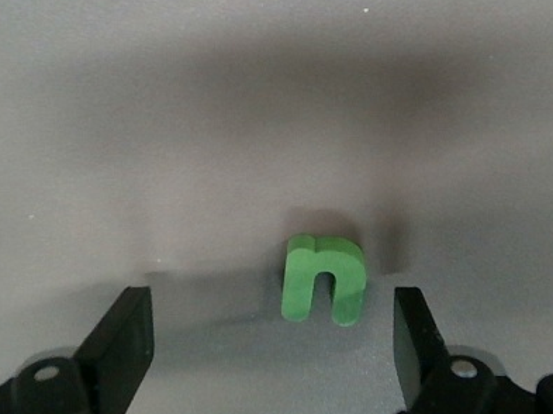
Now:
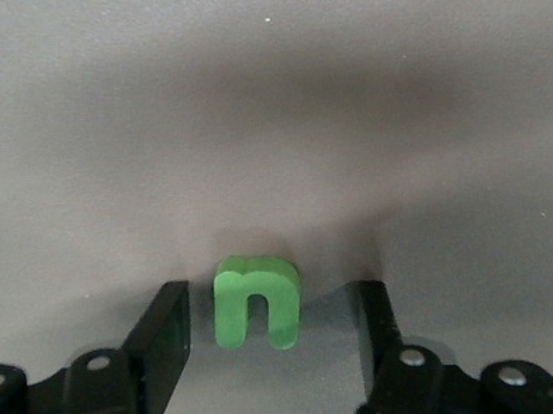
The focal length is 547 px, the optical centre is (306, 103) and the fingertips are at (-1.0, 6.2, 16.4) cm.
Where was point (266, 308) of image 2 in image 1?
[331, 286]
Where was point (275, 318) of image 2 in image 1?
[340, 296]
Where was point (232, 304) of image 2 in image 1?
[301, 280]
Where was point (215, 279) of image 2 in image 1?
[288, 255]
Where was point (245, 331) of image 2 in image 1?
[310, 306]
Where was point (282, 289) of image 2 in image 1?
[351, 268]
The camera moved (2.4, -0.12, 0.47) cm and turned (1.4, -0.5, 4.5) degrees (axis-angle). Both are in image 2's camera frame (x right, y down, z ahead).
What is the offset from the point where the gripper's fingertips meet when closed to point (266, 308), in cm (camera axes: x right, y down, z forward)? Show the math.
Same point in image 1: (331, 286)
Lens distortion: small
Without the rotation = (331, 286) rotated by (-1.4, 0.5, -4.5) degrees = (351, 298)
Shift in x = 351 - 266 = 85 px
Pixels from centre = 351 - 306 = 45 px
Depth = (focal length * move right - pixels from centre * move ahead) / shift = (547 * 2.4 - 45 * 0.47) / 85 = (1312.8 - 21.15) / 85 = 1291.65 / 85 = 15.2 cm
Right of the camera = (x - centre x) * depth / focal length = (266 - 306) * 15.2 / 547 = -1.1 cm
Down from the camera = (y - centre y) * depth / focal length = (308 - 103) * 15.2 / 547 = 5.7 cm
From the fingertips = (right, down, depth) - fingertips = (-1.1, 5.7, 15.2) - (-1.0, 6.2, 16.4) = (-0.1, -0.5, -1.2) cm
Between the fingers? yes
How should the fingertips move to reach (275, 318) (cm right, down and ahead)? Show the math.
Same point in image 1: (340, 296)
Lens distortion: small
Without the rotation = (340, 296) rotated by (-1.4, 0.5, -4.5) degrees = (361, 308)
Shift in x = 361 - 275 = 86 px
Pixels from centre = 361 - 306 = 55 px
Depth = (focal length * move right - pixels from centre * move ahead) / shift = (547 * 2.4 - 55 * 0.47) / 86 = (1312.8 - 25.85) / 86 = 1286.95 / 86 = 15.0 cm
Right of the camera = (x - centre x) * depth / focal length = (275 - 306) * 15.0 / 547 = -0.9 cm
Down from the camera = (y - centre y) * depth / focal length = (318 - 103) * 15.0 / 547 = 5.9 cm
From the fingertips = (right, down, depth) - fingertips = (-0.9, 5.9, 15.0) - (-1.0, 6.2, 16.4) = (0.1, -0.3, -1.4) cm
Between the fingers? yes
